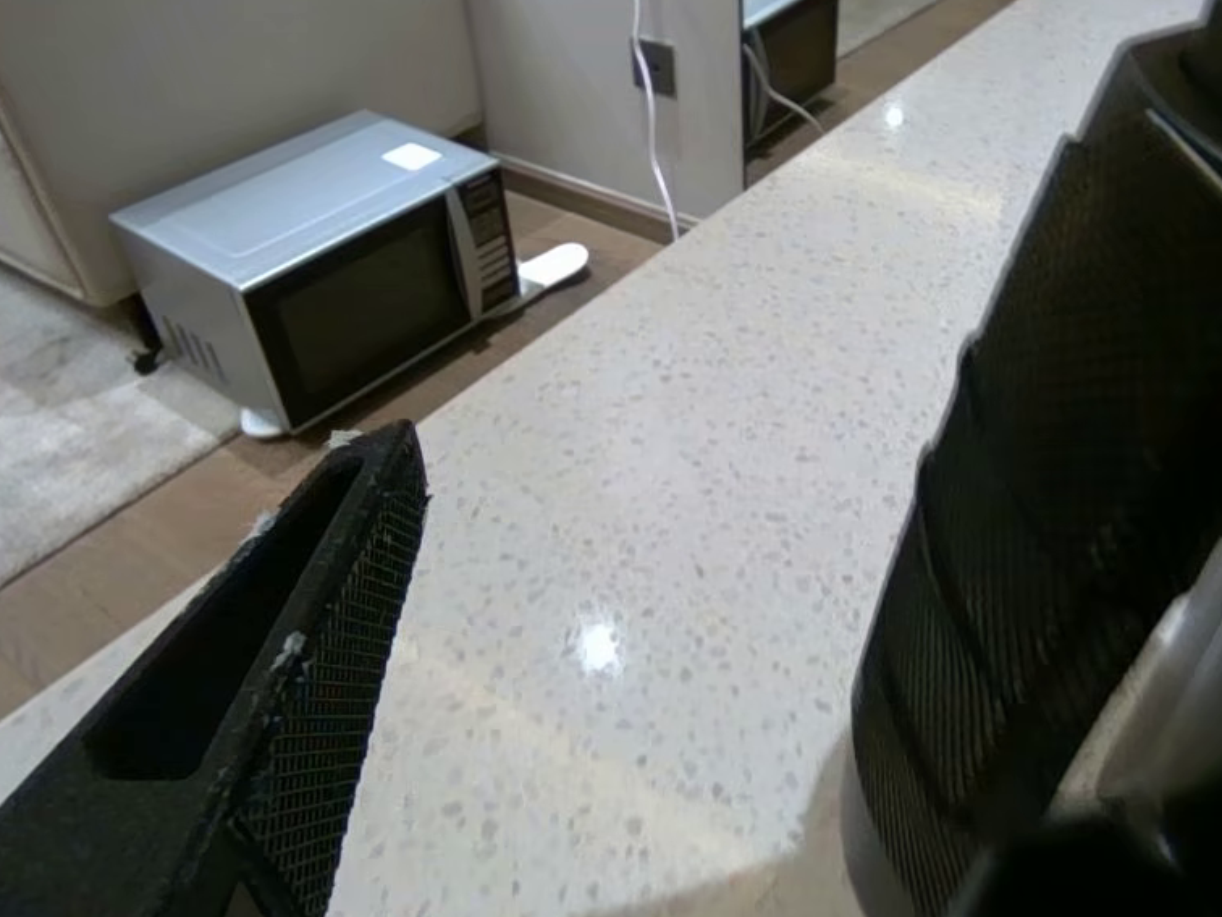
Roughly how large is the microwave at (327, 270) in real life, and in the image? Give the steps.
Physical size ≈ 54.9 cm
Edges: (163, 340), (504, 195)
Size in the image = sqrt((504 - 163)^2 + (340 - 195)^2) = 371 px
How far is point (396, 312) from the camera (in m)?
1.541
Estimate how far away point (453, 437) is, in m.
0.309
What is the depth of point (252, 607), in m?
0.092
